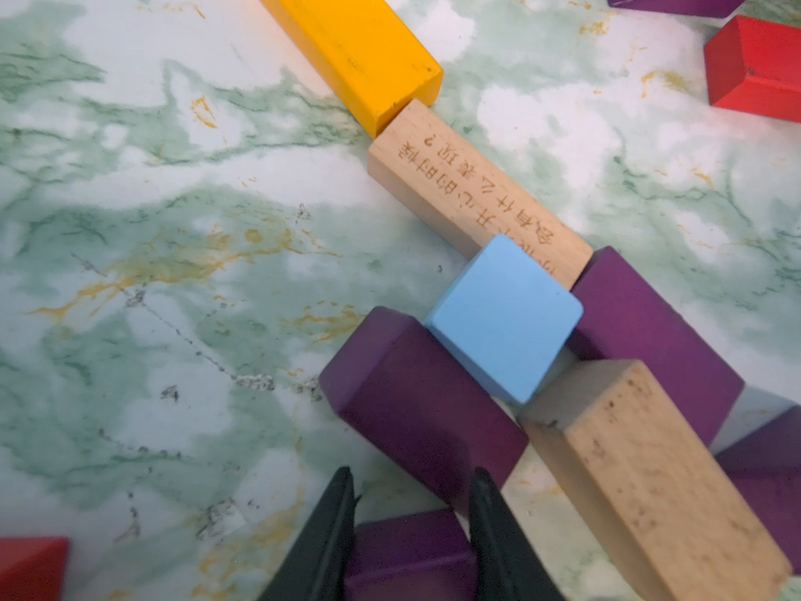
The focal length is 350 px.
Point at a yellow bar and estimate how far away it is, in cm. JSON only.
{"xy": [359, 48], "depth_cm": 11.4}
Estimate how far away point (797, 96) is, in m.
0.139
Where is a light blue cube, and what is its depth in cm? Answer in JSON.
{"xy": [504, 316], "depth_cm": 8.8}
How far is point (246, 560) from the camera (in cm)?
9.7
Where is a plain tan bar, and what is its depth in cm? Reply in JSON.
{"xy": [654, 482], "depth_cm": 8.7}
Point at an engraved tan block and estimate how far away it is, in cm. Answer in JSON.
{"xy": [472, 193], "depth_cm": 11.0}
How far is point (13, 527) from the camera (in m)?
0.091
